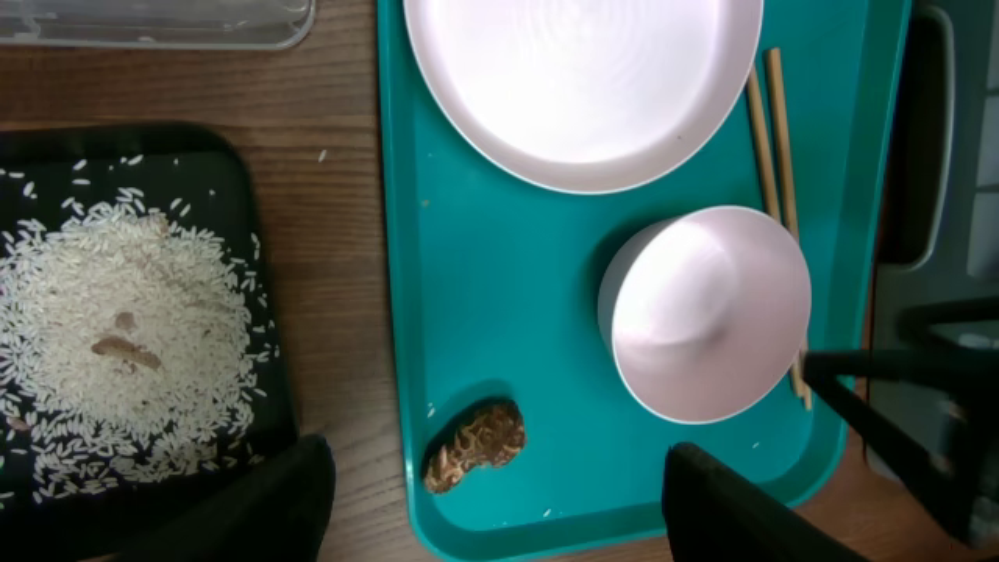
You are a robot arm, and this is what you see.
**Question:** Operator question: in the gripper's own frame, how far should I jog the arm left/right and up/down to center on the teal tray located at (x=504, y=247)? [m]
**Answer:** Right: 0.003 m / down: 0.036 m.

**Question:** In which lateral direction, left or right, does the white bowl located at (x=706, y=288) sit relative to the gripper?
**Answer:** Right.

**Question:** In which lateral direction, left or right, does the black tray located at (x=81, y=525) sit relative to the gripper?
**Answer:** Left.

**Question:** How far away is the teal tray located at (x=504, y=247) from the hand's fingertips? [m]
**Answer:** Around 0.199 m.

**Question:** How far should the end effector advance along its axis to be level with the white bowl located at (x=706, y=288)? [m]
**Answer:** Around 0.216 m.

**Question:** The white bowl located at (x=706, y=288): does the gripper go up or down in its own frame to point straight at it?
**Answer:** Down.

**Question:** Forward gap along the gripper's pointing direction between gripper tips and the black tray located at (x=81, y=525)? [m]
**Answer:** Around 0.104 m.

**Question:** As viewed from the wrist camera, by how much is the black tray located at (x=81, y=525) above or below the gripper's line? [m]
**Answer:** Down: 0.152 m.

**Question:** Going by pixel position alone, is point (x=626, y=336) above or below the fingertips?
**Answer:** Above.

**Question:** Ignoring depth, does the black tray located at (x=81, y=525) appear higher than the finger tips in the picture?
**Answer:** No.

